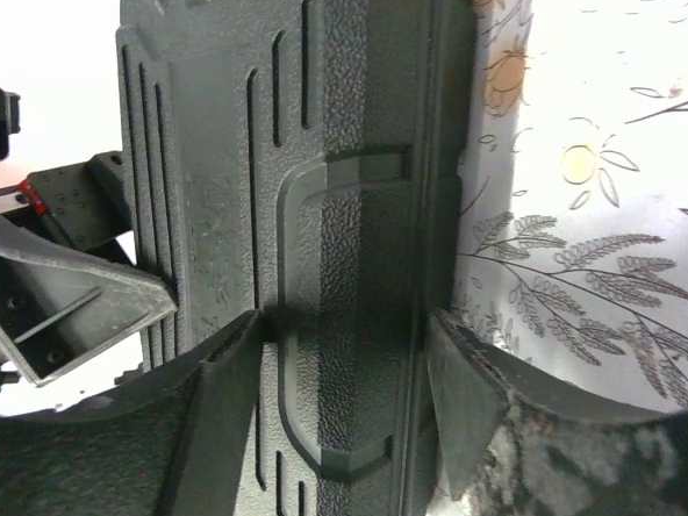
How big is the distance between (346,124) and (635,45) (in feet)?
0.224

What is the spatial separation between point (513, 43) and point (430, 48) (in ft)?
0.105

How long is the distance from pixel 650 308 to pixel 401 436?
80mm

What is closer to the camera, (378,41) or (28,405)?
(378,41)

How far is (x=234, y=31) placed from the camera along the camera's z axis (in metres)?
0.133

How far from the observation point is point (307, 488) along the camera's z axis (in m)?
0.143

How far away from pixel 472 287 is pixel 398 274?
45 mm

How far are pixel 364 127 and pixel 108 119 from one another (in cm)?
77.1

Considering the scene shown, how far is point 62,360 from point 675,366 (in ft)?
0.757

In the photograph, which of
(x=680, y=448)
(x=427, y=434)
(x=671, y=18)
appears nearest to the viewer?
(x=680, y=448)

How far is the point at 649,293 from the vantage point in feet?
0.339

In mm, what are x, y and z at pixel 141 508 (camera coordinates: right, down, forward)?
(-29, 36, 64)

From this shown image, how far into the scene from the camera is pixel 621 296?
0.360 feet

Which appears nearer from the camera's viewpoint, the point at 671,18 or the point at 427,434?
the point at 671,18

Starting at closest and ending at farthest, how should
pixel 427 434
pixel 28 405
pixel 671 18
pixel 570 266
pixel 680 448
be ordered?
pixel 680 448
pixel 671 18
pixel 570 266
pixel 427 434
pixel 28 405

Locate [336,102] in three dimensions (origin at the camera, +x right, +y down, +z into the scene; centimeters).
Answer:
(-0.2, -3.9, 11.4)

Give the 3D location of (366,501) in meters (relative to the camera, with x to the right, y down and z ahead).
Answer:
(0.007, 0.075, 0.139)

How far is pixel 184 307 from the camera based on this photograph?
18.6cm

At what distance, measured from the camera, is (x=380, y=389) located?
13.2 cm

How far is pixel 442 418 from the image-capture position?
0.119 meters

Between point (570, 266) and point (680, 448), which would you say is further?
point (570, 266)

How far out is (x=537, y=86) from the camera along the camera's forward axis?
128mm

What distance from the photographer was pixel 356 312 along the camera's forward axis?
12.3cm
